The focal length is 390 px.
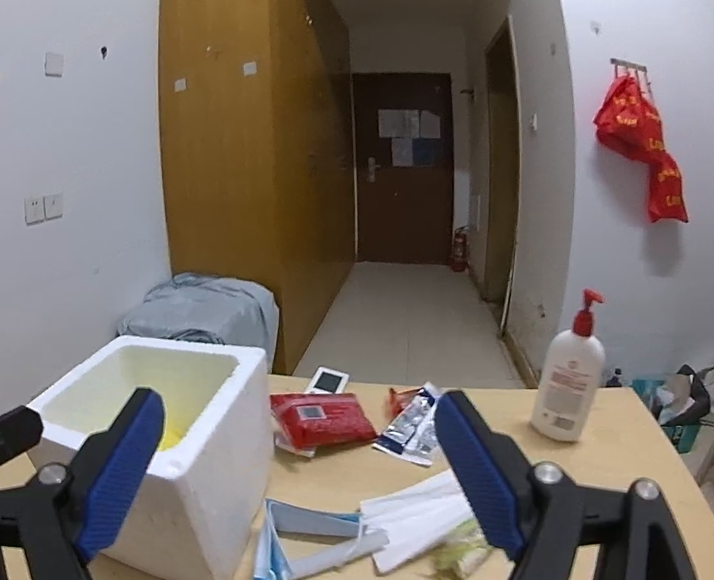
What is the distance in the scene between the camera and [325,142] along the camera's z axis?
2.647 meters

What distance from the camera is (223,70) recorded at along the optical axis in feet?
4.932

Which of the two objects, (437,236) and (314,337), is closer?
(314,337)

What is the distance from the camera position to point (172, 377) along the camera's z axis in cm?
36.5

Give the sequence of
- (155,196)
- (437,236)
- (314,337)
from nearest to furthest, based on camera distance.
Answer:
(155,196), (314,337), (437,236)

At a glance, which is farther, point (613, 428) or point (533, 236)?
point (533, 236)

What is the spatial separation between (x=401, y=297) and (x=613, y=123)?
2283 millimetres

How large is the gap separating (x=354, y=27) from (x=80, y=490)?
449.7 centimetres

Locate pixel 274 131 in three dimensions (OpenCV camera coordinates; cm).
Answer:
(-34.5, -69.8, 159.5)

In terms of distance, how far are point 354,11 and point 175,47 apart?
2308mm

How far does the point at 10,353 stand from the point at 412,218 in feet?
12.423

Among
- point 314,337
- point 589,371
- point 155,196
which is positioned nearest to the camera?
point 589,371

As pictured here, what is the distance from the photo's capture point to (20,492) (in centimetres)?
5.4

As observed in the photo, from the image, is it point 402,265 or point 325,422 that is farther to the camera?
point 402,265

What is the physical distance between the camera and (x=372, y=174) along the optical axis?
4040 mm

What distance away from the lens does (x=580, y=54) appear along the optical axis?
47.38 inches

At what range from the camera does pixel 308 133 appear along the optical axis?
2168 mm

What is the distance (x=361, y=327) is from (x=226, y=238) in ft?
4.057

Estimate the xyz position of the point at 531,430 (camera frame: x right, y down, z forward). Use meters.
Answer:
(0.247, 0.190, 0.479)

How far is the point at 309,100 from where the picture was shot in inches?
85.07

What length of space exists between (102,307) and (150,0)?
1.509 meters

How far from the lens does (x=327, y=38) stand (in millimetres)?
2538

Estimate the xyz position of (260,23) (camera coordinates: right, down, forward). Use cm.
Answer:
(-38.8, -119.2, 141.9)
